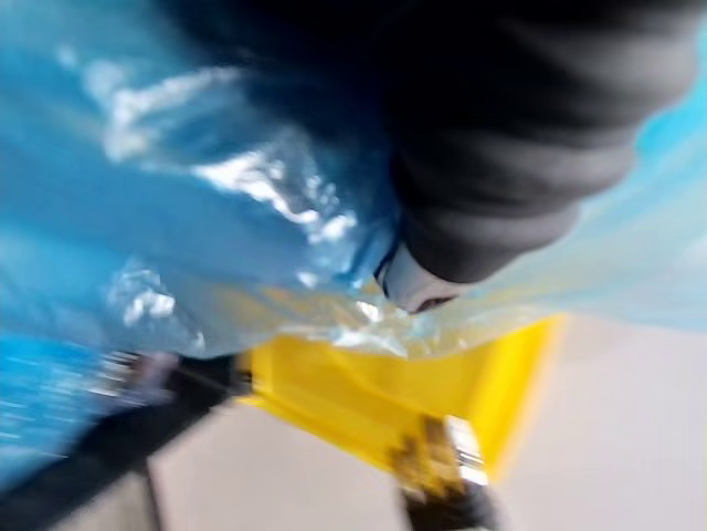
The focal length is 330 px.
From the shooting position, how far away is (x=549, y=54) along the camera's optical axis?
0.038 meters

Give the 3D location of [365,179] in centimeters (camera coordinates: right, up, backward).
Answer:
(0.0, 2.1, -7.6)

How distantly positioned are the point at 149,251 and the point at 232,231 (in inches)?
1.14

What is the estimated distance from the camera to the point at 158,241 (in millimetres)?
89

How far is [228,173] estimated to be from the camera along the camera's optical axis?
0.074 metres

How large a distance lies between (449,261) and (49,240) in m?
0.100

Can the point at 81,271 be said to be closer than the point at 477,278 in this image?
No

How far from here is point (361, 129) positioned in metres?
0.070

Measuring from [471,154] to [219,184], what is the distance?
0.180 ft

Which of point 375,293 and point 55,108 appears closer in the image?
point 55,108

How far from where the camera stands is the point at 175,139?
2.77 inches

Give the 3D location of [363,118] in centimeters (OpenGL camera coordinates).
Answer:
(0.0, 3.1, -6.8)

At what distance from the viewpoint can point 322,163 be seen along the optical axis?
74 mm

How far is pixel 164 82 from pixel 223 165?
0.057ft

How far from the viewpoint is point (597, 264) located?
3.22 inches

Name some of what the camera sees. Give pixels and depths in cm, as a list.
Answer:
- blue bag [166, 166]: 7.3 cm

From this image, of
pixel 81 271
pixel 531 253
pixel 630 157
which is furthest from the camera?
pixel 81 271

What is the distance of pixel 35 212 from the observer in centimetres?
8.0
